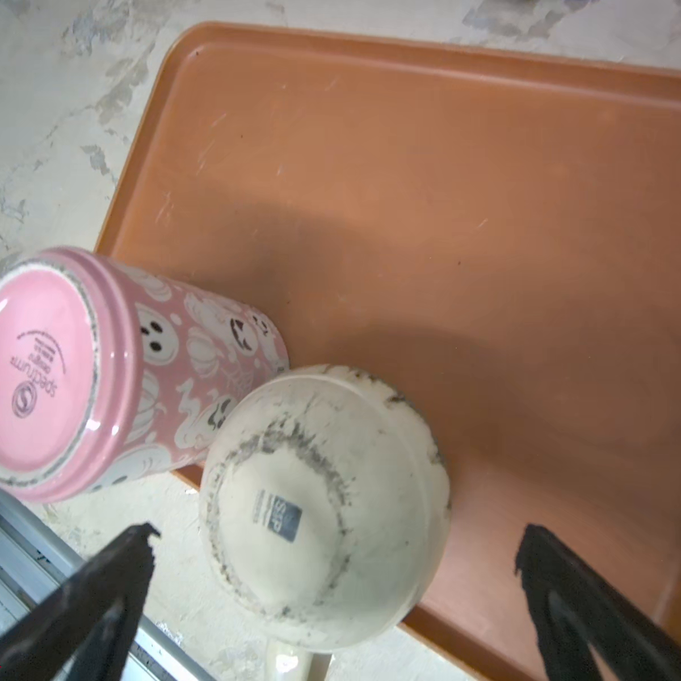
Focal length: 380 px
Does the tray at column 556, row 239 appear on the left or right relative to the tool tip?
Right
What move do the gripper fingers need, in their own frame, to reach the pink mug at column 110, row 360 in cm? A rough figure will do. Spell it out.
Seven centimetres left, three centimetres up, four centimetres forward
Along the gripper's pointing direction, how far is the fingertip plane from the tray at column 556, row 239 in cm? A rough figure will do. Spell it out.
Twelve centimetres
